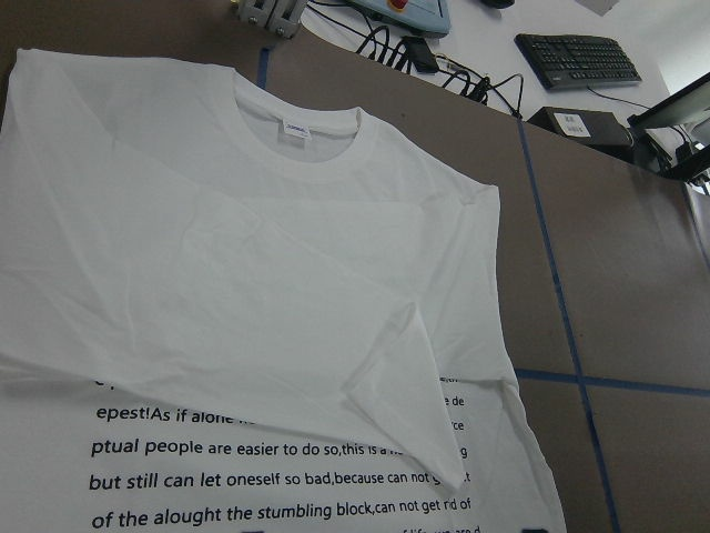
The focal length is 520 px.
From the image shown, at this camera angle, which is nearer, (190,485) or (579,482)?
(190,485)

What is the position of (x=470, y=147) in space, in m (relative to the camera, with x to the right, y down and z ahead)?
(0.156, -0.165, 0.697)

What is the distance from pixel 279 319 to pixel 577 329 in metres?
0.393

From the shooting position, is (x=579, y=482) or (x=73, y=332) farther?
(x=579, y=482)

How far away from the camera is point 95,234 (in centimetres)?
40.1

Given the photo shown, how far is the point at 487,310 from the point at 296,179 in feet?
0.819

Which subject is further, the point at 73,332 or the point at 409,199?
the point at 409,199

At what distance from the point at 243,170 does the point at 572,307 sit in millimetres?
437

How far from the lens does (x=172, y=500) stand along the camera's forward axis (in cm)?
35.0

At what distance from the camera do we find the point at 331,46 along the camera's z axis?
2.105ft

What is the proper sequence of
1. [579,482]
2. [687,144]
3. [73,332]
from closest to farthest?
[73,332] < [579,482] < [687,144]

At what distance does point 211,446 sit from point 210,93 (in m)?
0.337

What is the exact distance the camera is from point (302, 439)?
41.3cm

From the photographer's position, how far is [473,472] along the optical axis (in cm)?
47.8

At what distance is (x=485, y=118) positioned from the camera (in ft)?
2.437

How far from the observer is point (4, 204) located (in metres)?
0.379

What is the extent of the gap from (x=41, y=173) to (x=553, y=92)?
1.013m

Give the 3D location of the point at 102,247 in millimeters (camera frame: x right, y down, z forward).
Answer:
(-196, -17, 400)

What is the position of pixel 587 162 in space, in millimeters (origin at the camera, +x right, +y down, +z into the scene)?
(374, -172, 832)

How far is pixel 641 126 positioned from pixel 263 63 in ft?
2.300

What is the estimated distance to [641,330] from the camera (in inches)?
27.76

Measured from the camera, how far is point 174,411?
0.375m

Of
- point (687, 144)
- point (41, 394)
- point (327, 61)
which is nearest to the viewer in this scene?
point (41, 394)
